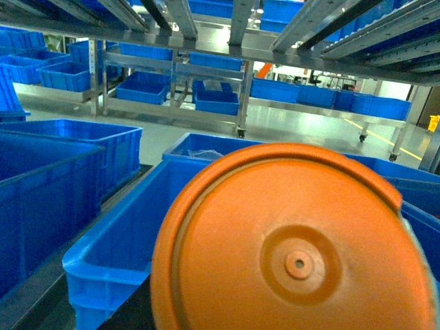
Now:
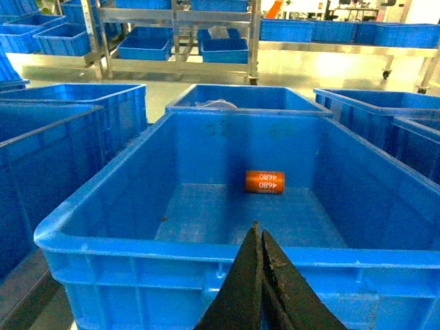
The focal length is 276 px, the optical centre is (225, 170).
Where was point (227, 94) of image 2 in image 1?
[217, 145]
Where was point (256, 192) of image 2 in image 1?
hidden
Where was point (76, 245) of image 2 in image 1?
[99, 273]
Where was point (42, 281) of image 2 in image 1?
[30, 312]
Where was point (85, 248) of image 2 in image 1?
[107, 276]
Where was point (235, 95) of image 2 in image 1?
[224, 147]
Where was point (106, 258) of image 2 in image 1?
[121, 286]
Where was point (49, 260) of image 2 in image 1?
[71, 284]
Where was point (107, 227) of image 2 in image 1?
[111, 261]
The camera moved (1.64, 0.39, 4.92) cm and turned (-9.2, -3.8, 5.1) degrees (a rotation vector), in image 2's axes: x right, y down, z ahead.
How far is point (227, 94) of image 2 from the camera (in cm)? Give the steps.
Match in image 1: (217, 145)
Lens distortion: small
Corrected for the turn = (217, 145) rotated by (9.2, 3.8, -5.1) degrees = (231, 99)
Parallax in y = 99 - 94 = 5 px, too small to triangulate
Depth by eye ~ 99.0 cm
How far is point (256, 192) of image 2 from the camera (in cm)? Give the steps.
Match in image 1: hidden, so can't triangulate
Depth by eye ~ 56.1 cm
